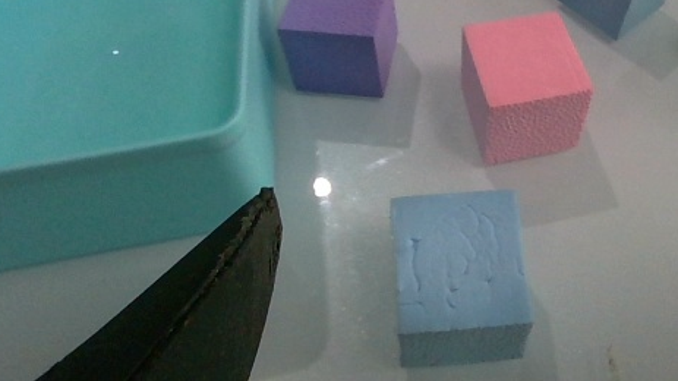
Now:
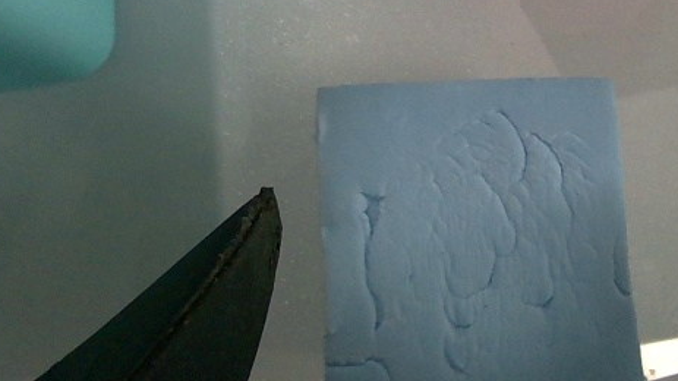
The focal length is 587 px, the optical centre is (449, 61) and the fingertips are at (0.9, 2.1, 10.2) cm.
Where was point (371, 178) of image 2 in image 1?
[414, 232]
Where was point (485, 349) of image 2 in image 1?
[464, 298]
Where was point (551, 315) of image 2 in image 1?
[491, 284]
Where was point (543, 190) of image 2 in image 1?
[487, 236]
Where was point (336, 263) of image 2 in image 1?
[400, 266]
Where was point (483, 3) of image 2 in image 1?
[468, 176]
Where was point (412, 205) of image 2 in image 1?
[432, 243]
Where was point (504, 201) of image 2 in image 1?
[470, 240]
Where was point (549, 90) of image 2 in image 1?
[489, 195]
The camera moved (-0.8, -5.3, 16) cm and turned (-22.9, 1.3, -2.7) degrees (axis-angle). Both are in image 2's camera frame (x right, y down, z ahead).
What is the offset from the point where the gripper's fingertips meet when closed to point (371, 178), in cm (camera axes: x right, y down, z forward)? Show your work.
Same point in image 1: (414, 232)
Lens distortion: small
Without the rotation = (414, 232) rotated by (22.9, -1.3, 2.7) degrees = (400, -9)
Disparity in y = -9 − 178 = -187 px
Pixels from centre = -9 − 61 = -70 px
Depth = (focal length × move down − pixels from centre × move ahead) / disparity = (587 × (-5.3) − (-70) × 16) / (-187) = (-3111.1 − (-1120)) / (-187) = -1991.1 / (-187) = 10.6 cm
Right of the camera = (x − centre x) × depth / focal length = (371 − 449) × 10.6 / 587 = -1.4 cm
Down from the camera = (y − centre y) × depth / focal length = (178 − 61) × 10.6 / 587 = 2.1 cm
From the fingertips = (right, down, depth) − fingertips = (-1.4, 2.1, 10.6) − (0.9, 2.1, 10.2) = (-2.3, 0.0, 0.4) cm
Between the fingers? maybe
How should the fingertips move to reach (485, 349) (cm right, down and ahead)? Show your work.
Same point in image 1: (464, 298)
Lens distortion: small
Without the rotation = (464, 298) rotated by (22.9, -1.3, 2.7) degrees = (445, 52)
Disparity in y = 52 − 349 = -297 px
Pixels from centre = 52 − 61 = -9 px
Depth = (focal length × move down − pixels from centre × move ahead) / disparity = (587 × (-5.3) − (-9) × 16) / (-297) = (-3111.1 − (-144)) / (-297) = -2967.1 / (-297) = 10.0 cm
Right of the camera = (x − centre x) × depth / focal length = (485 − 449) × 10.0 / 587 = 0.6 cm
Down from the camera = (y − centre y) × depth / focal length = (349 − 61) × 10.0 / 587 = 4.9 cm
From the fingertips = (right, down, depth) − fingertips = (0.6, 4.9, 10.0) − (0.9, 2.1, 10.2) = (-0.3, 2.8, -0.2) cm
Between the fingers? no
